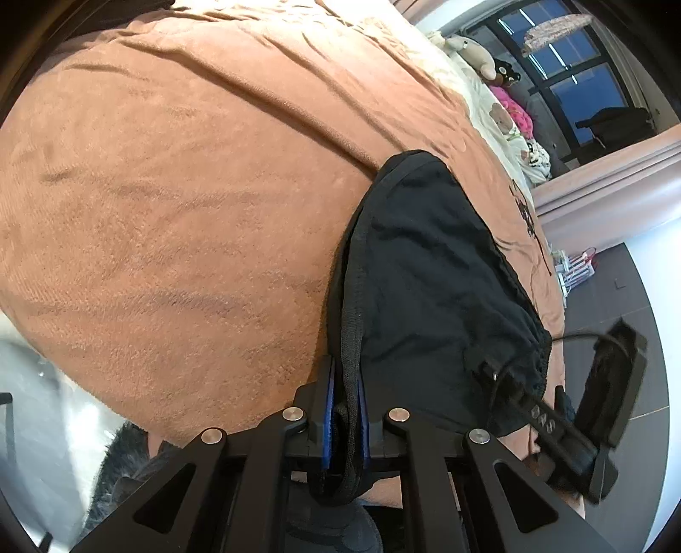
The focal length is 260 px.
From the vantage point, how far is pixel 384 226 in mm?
170

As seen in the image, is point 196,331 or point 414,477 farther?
point 196,331

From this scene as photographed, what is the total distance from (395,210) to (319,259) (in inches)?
2.90

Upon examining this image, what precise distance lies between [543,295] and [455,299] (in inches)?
22.96

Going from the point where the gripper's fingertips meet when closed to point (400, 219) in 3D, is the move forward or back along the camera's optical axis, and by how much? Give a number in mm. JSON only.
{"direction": "forward", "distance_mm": 49}

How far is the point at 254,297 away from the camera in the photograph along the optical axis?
0.391ft

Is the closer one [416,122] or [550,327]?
[416,122]

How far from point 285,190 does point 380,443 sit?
14.0 centimetres

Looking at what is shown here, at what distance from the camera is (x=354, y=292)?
0.118 m

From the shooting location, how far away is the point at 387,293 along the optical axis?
0.158 m

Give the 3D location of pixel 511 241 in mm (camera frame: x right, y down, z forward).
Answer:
(374, -119, 483)

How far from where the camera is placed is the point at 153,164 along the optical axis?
0.098 metres

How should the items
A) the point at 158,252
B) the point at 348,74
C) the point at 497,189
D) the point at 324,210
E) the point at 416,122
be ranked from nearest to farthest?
1. the point at 158,252
2. the point at 324,210
3. the point at 348,74
4. the point at 416,122
5. the point at 497,189

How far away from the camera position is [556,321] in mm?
611

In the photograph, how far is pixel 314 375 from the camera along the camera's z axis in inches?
5.02

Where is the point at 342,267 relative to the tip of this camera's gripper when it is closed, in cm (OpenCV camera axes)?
(0.1, -4.9, 1.0)

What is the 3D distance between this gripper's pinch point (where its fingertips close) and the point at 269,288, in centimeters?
5.2

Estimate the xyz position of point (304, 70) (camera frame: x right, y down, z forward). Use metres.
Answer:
(-0.039, -0.243, 0.205)

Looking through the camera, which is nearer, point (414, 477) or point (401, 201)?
point (414, 477)

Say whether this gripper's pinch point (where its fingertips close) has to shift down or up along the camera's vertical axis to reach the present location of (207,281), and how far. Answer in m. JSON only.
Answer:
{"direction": "up", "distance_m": 0.041}

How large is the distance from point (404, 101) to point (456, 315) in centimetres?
37.7

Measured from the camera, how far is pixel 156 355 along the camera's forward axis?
8.5 centimetres

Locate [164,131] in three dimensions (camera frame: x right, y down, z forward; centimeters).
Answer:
(-10.1, -9.4, 10.4)

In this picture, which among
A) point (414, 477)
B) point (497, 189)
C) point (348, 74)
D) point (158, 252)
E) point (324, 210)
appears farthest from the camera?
point (497, 189)

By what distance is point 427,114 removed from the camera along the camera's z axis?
0.396 meters

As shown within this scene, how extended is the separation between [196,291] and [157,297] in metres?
0.018

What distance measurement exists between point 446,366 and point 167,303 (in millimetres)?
178
